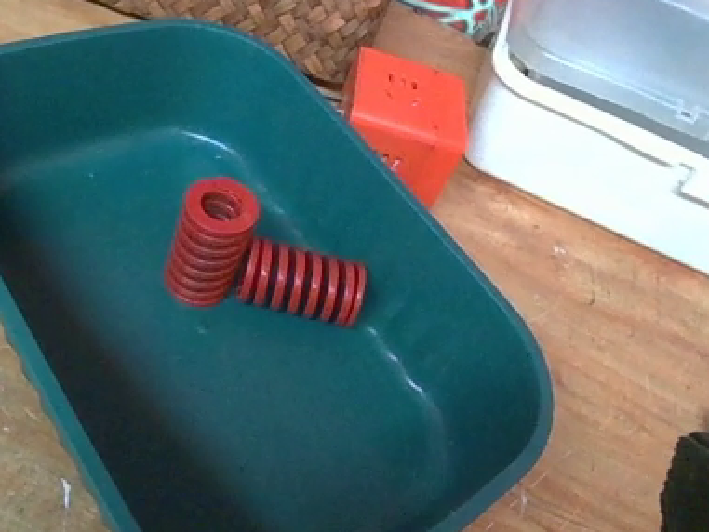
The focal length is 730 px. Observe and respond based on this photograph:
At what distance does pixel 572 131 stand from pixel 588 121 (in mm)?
11

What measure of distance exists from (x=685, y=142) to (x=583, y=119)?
0.177 ft

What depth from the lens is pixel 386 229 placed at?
312 mm

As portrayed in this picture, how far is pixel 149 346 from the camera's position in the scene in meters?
0.291

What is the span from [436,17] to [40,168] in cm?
36.3

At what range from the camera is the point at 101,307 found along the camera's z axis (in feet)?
0.965

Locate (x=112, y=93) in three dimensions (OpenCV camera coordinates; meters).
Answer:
(-0.113, -0.080, 0.327)

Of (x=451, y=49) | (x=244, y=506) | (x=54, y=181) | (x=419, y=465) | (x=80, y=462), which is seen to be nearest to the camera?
(x=80, y=462)

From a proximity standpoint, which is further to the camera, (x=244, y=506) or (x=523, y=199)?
(x=523, y=199)

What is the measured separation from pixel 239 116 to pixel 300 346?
12.1cm

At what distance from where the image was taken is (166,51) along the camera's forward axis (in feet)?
1.072

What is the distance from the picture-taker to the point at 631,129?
1.249 feet

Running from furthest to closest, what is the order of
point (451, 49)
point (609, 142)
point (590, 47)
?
point (451, 49)
point (609, 142)
point (590, 47)

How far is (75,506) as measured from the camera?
248 millimetres

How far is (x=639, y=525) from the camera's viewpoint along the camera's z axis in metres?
0.321

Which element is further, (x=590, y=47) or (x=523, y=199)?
(x=523, y=199)

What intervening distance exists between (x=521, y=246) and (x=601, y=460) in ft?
0.404

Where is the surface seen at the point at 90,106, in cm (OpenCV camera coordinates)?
(-12.2, -7.4, 32.4)

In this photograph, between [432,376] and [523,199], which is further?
[523,199]

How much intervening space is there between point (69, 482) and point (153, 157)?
0.537 feet

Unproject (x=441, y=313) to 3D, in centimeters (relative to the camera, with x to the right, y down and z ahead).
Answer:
(3.6, 1.9, 30.2)

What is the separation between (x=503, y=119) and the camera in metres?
0.399

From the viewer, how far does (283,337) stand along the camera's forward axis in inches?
12.37
